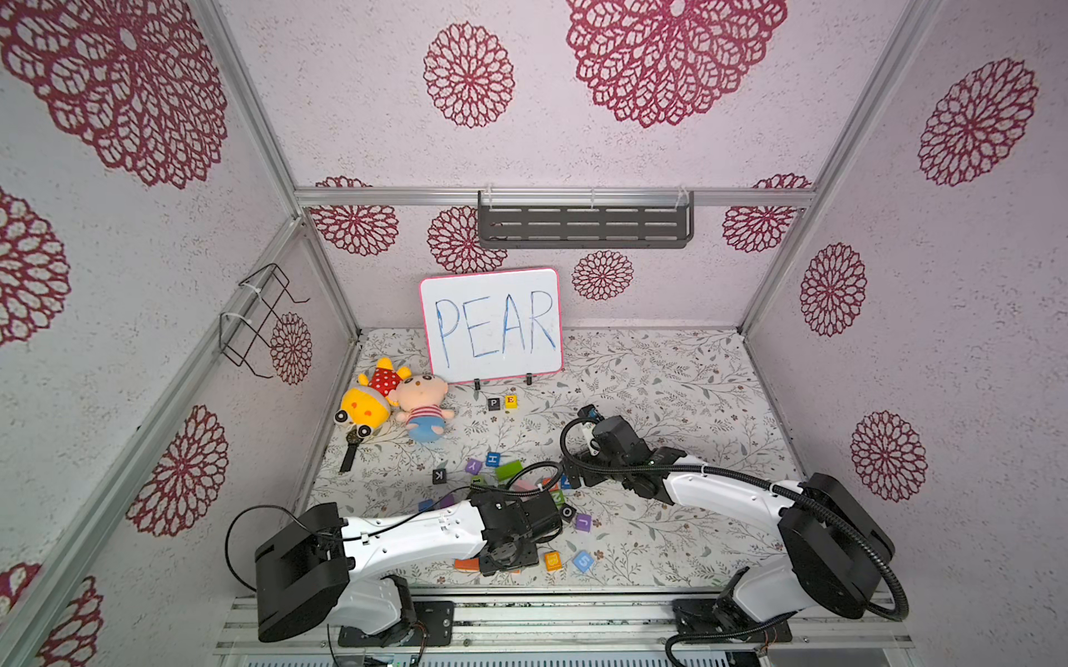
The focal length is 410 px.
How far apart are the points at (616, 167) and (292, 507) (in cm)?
105.9
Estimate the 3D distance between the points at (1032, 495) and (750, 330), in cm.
74.8
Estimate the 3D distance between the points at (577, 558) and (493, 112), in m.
0.907
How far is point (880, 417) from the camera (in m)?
0.807
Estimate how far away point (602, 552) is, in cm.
83.9
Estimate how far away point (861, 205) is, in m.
0.856
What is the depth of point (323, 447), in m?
1.010
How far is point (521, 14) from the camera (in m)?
0.713
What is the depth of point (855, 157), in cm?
86.2
